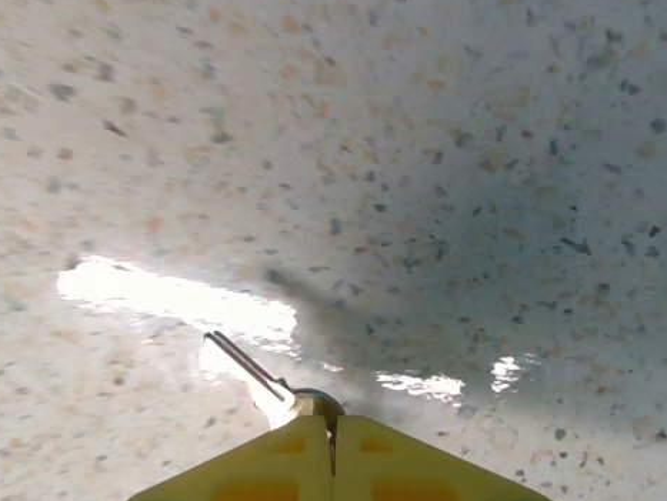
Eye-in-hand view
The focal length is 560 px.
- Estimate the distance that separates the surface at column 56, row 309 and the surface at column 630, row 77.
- roughly 12cm
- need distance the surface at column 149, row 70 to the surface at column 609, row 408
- roughly 10cm
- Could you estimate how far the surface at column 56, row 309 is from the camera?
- roughly 12cm
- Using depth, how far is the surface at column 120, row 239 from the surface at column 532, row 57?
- roughly 8cm
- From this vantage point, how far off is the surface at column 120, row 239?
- roughly 11cm
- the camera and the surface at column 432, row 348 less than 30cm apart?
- yes
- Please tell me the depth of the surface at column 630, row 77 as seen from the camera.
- roughly 9cm
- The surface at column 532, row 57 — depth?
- roughly 9cm
